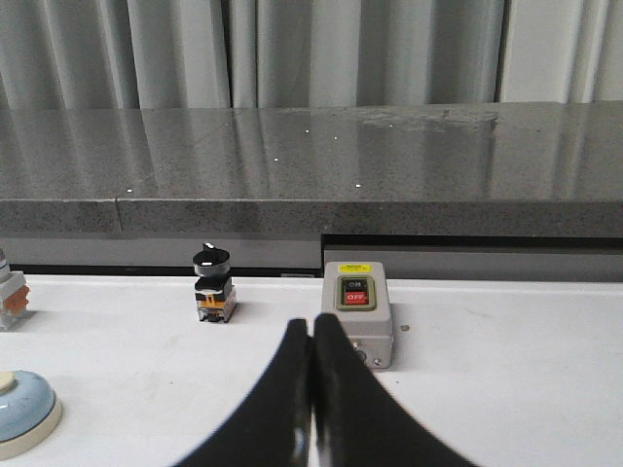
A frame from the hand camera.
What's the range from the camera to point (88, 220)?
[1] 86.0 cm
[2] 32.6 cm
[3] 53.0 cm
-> 3
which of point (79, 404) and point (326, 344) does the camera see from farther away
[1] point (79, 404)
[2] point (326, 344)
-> 1
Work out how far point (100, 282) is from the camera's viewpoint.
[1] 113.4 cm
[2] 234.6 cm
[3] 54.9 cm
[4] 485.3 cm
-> 3
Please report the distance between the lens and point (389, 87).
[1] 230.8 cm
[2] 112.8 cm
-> 2
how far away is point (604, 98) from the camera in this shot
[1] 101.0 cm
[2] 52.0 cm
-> 1
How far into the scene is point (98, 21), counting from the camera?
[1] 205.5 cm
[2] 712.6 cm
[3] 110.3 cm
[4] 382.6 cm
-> 3
